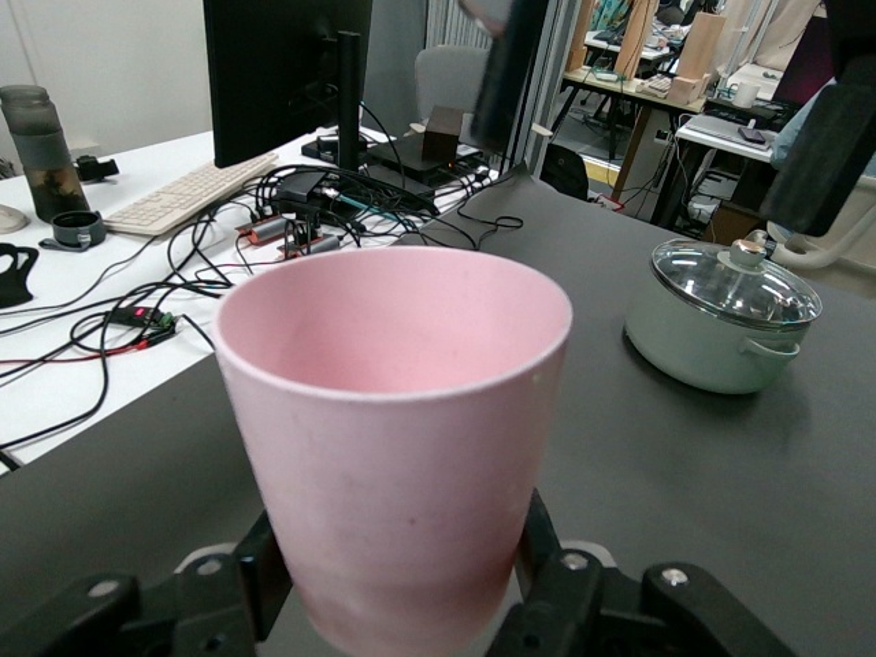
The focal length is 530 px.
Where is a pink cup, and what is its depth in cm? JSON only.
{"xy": [390, 375], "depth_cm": 14.7}
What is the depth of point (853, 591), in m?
0.549
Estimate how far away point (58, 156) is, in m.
0.878
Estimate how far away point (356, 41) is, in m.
0.928
